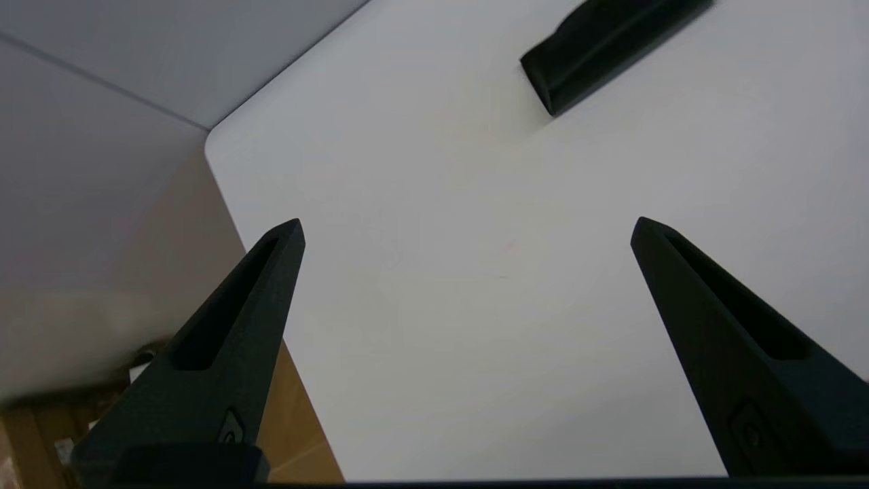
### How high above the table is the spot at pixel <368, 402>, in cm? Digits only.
0.0

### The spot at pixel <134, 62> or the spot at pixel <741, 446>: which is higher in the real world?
spot at pixel <741, 446>

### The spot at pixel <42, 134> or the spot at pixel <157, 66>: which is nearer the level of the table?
spot at pixel <157, 66>

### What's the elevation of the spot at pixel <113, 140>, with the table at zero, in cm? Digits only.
9.8

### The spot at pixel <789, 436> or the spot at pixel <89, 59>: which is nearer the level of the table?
spot at pixel <89, 59>

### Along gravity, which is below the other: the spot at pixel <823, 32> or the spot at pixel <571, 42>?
spot at pixel <823, 32>

